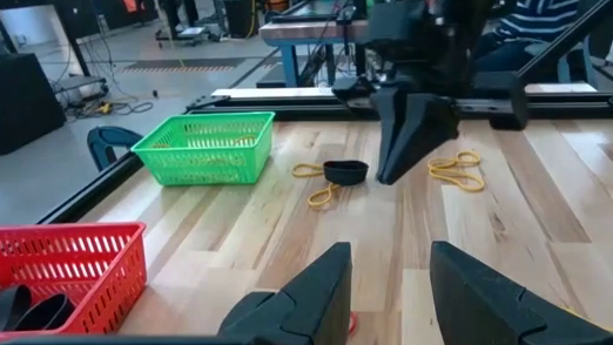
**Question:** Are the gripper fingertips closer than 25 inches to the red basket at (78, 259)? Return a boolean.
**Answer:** true

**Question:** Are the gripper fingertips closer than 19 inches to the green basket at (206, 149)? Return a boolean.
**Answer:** true

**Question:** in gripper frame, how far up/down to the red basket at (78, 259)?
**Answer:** 4.3 inches down

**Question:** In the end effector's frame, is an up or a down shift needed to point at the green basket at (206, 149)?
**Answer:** down

